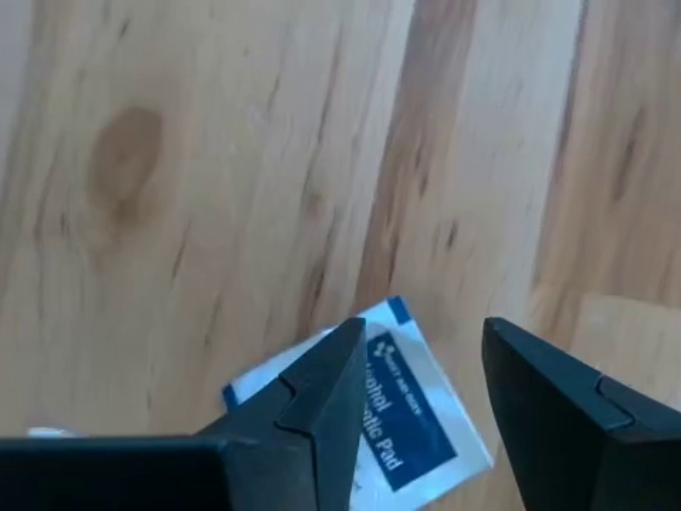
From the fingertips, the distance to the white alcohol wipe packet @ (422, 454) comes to 3.3 centimeters.
